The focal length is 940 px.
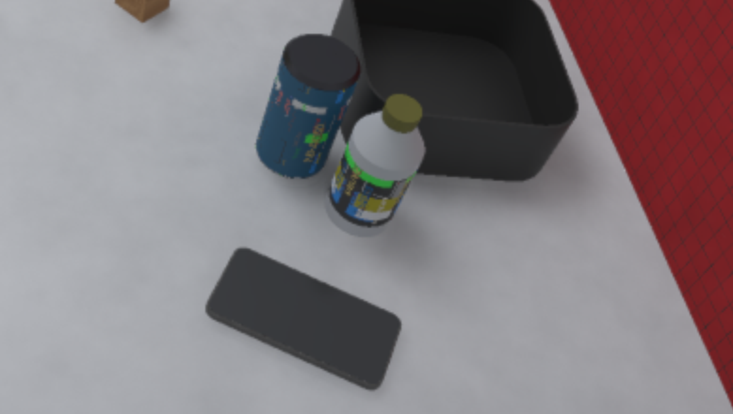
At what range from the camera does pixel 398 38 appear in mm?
990

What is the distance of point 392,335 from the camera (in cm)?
75.6

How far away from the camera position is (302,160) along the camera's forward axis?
0.812 meters

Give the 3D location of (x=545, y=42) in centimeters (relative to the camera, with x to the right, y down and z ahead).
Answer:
(18.1, -16.7, 95.2)

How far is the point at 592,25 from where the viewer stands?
1631 millimetres

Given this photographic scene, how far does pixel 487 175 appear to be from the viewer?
899mm

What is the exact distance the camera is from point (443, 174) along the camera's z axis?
888 millimetres

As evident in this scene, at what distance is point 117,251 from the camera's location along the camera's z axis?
0.739 m

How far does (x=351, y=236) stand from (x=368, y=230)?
1.6 cm

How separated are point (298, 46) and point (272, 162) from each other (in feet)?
0.373

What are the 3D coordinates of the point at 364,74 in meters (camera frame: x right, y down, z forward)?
(-0.002, -0.118, 0.829)

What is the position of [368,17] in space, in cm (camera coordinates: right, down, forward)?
(0.2, -20.0, 98.4)

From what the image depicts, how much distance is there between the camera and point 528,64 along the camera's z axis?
3.230 feet

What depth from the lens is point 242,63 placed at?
0.906 m
